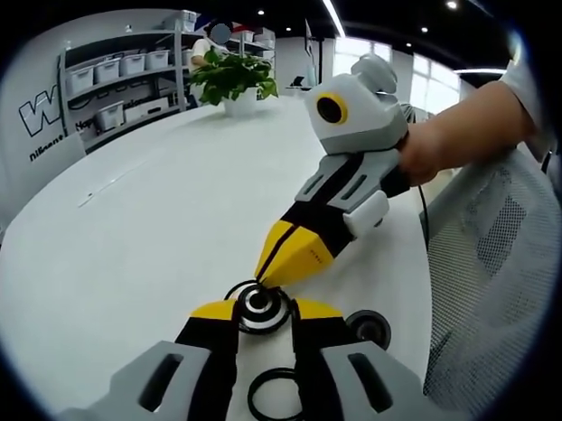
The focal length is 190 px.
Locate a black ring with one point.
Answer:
[231,292]

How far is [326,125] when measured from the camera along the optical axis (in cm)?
14.2

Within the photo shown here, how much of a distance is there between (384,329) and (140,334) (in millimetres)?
192

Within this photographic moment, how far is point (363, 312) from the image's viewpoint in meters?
0.118

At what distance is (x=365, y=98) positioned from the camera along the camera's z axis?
0.349 ft

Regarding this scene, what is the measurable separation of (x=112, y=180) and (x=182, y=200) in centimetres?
25.4

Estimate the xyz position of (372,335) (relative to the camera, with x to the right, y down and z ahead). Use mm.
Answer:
(65, 87, 101)

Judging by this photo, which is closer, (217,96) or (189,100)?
(217,96)

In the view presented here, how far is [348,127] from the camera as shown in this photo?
12.9 centimetres

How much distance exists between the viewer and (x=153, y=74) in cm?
144.0

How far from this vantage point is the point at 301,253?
11.1cm

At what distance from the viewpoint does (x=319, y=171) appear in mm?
168

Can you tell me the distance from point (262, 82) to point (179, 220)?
2.143 feet

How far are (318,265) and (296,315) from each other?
0.123 feet

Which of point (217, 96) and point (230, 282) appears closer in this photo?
point (230, 282)

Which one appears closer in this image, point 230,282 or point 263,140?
point 230,282

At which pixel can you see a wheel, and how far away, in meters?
[257, 303], 0.122 meters

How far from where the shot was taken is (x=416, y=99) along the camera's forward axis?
3.543 meters

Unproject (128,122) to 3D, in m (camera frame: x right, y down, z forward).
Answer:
(-1.771, -1.049, 1.529)
